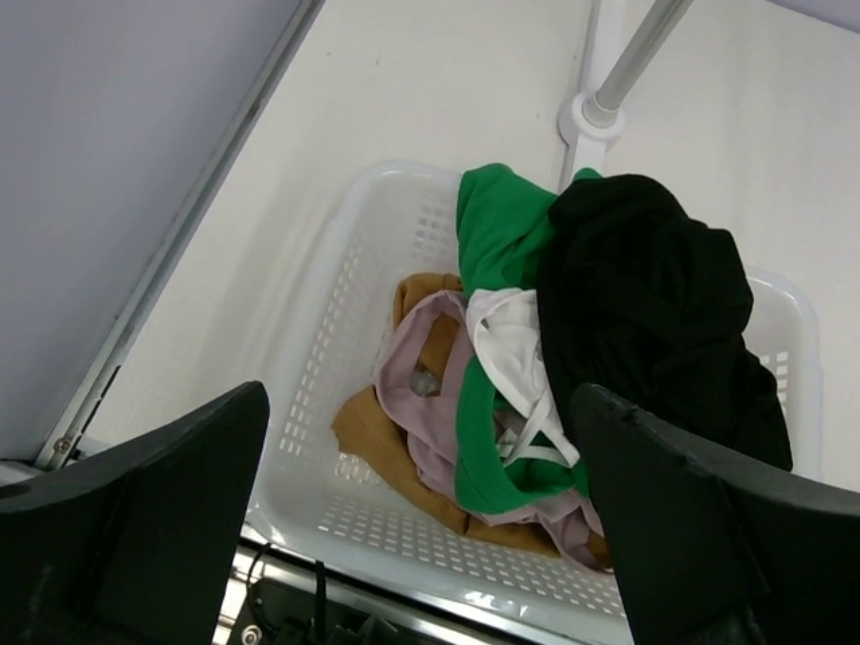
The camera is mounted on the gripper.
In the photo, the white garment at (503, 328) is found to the right of the gripper.
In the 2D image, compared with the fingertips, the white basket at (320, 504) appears lower.
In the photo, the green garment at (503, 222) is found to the right of the gripper.
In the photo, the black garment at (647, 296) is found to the right of the gripper.
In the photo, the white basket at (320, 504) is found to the left of the gripper.
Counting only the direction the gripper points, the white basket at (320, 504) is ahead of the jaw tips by 5.4 centimeters.
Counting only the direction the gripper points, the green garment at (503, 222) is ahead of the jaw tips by 20.1 centimeters.
